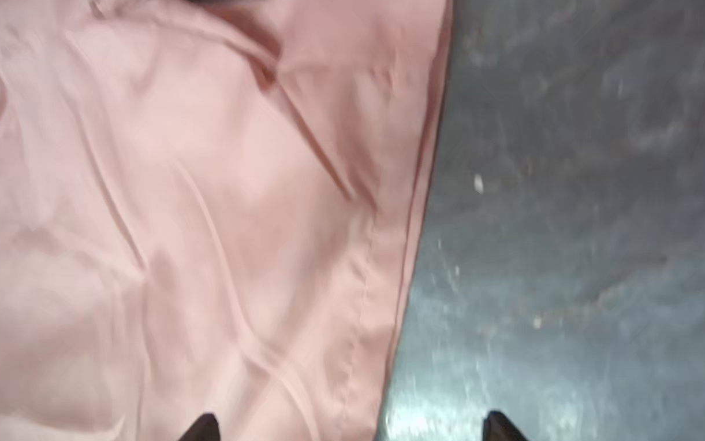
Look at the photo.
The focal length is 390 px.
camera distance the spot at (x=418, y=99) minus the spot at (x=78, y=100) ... -55 millimeters
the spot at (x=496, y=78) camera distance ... 183 millimeters
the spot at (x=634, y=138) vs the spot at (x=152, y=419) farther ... the spot at (x=152, y=419)
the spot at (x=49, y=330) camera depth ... 254 millimeters
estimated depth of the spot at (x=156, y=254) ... 228 millimeters
